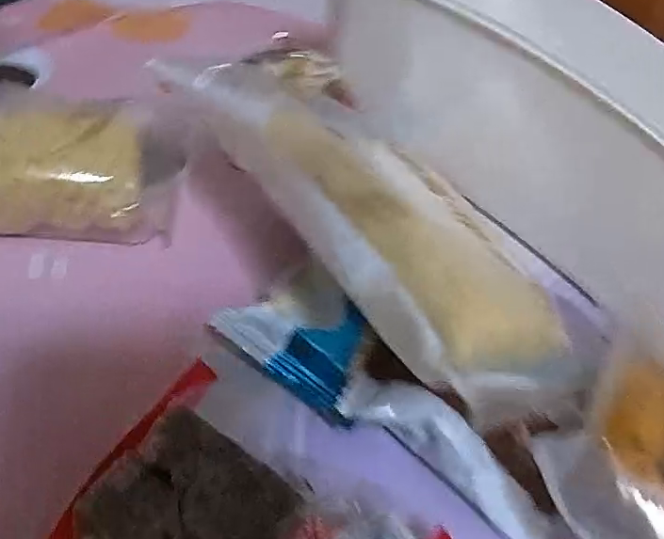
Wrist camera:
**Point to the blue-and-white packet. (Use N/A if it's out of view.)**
(308, 355)

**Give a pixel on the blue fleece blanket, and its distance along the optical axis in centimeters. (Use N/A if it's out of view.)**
N/A

